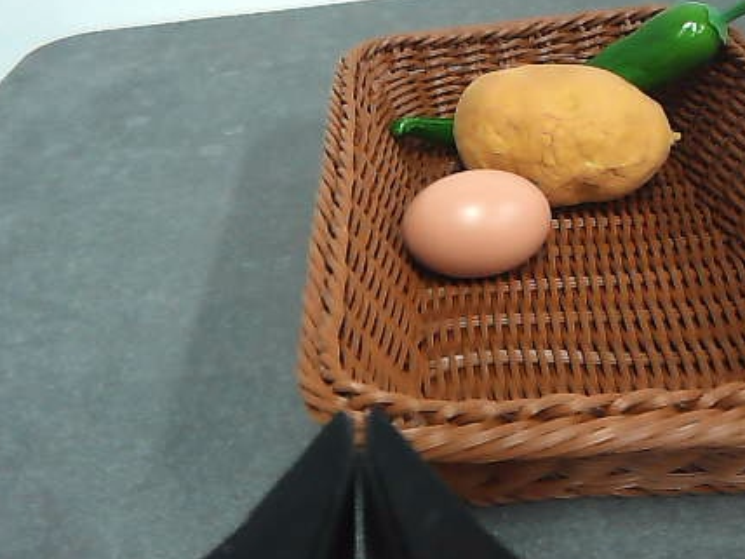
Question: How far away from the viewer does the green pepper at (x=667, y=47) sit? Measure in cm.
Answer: 36.7 centimeters

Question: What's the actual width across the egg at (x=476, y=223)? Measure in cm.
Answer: 4.3 centimeters

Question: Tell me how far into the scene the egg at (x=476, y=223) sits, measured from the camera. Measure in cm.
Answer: 30.5 centimeters

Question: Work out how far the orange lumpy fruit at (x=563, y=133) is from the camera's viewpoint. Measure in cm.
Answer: 32.6 centimeters

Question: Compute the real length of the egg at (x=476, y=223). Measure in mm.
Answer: 60 millimeters

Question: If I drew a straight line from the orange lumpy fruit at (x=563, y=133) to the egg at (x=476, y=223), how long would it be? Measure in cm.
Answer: 5.8 centimeters

